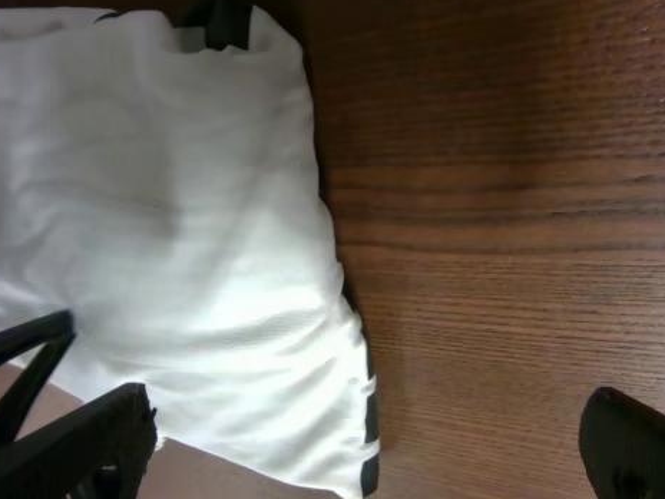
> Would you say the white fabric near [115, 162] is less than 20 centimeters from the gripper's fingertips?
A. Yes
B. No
A. Yes
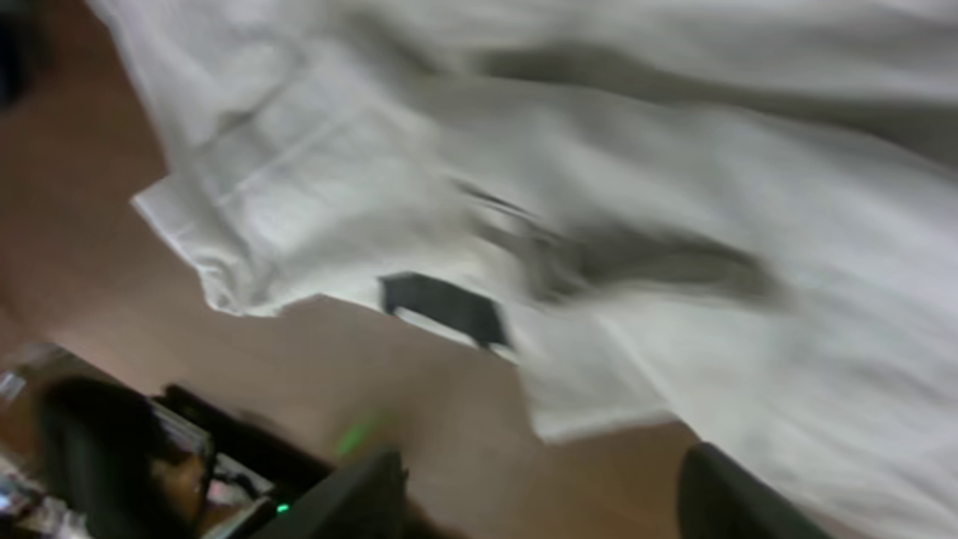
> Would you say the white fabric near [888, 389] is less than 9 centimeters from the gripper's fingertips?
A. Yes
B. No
B. No
